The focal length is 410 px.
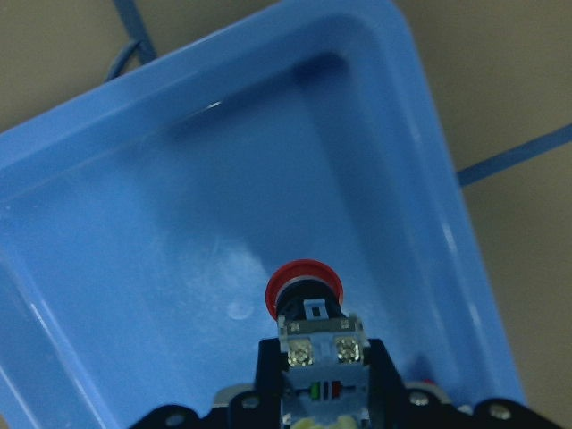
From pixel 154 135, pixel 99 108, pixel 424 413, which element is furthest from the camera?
pixel 154 135

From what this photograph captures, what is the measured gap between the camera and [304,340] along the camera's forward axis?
0.127 meters

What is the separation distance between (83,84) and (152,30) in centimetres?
5.3

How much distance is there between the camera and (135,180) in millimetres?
255

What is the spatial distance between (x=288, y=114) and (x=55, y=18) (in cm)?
15.0

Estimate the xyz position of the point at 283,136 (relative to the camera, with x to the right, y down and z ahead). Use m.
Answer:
(-0.003, -0.049, 0.253)

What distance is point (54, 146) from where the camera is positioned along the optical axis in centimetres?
23.5

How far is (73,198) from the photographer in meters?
0.255

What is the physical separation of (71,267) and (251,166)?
13.2 cm

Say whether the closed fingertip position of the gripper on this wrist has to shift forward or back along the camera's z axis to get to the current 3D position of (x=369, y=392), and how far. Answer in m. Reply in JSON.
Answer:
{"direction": "back", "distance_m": 0.035}

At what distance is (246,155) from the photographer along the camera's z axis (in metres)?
0.255

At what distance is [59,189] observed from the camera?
0.253m

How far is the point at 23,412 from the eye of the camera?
0.885 feet

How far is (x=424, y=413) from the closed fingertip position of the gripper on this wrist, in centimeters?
5.9

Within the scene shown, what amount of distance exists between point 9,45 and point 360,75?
0.209 meters

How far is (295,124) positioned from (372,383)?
16.7 centimetres

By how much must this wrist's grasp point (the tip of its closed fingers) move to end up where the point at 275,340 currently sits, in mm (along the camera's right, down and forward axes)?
(-17, -13, -11)

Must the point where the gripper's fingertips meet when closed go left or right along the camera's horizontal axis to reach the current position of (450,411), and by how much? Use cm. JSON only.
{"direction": "right", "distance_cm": 2.9}

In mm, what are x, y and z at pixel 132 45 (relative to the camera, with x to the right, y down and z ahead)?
(-94, -104, 251)

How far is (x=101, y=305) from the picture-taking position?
27.0 centimetres

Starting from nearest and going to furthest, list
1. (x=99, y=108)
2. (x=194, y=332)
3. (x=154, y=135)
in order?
1. (x=99, y=108)
2. (x=154, y=135)
3. (x=194, y=332)

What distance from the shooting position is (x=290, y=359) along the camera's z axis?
12.6 centimetres

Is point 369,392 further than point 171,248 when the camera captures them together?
No

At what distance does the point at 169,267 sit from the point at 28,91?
0.447ft

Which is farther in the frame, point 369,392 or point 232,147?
point 232,147

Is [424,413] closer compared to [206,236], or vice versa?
[424,413]

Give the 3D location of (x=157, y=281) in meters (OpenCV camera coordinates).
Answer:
(-0.085, 0.043, 0.269)
